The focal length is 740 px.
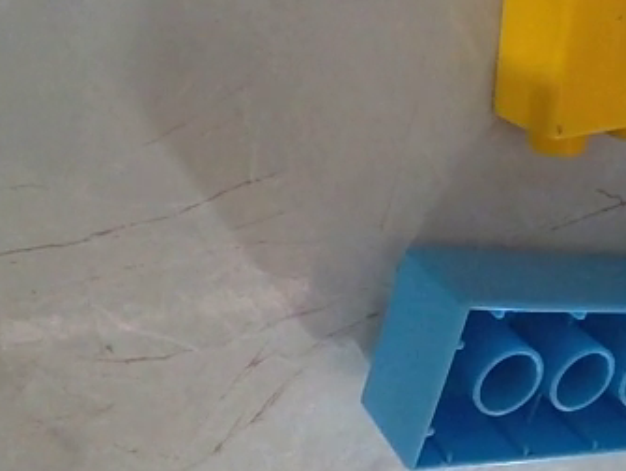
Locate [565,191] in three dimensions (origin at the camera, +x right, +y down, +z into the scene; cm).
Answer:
(4.6, -0.8, 13.5)

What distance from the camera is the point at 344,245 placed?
0.122m

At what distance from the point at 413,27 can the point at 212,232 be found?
0.043 meters

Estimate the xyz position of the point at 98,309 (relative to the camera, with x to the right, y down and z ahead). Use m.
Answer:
(-0.033, 0.011, 0.111)

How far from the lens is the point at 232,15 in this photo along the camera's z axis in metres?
0.101

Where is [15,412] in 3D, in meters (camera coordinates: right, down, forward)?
(-0.047, 0.028, 0.112)

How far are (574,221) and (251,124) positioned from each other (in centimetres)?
6.7

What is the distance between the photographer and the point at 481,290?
11.1 centimetres

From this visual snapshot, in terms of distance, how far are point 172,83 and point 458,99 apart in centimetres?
4.6

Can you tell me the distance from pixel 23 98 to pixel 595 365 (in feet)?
0.332

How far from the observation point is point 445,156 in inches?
4.82

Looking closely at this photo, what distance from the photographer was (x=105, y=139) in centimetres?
10.1

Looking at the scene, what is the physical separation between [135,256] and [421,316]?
46 millimetres

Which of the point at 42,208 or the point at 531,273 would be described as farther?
the point at 531,273

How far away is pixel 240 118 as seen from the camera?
107 millimetres

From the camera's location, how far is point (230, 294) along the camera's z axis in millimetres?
118

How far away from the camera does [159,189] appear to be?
0.107 metres

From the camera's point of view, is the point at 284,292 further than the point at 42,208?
Yes

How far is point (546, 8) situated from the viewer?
0.106 m

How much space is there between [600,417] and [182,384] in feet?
0.255
